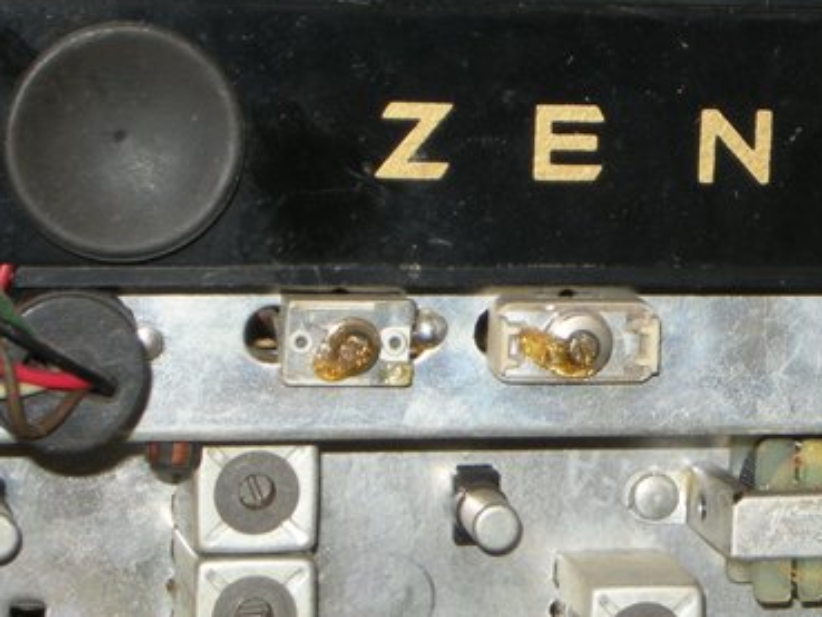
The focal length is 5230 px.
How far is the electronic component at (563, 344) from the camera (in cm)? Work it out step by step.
Endpoints: (485, 338), (662, 338)
True span ≈ 2.1 cm
Span in pixels = 662 - 485 = 177 px
Distance from the camera = focal length · true span / span in pixels = 5230 · 2.1 / 177 = 62.1 cm
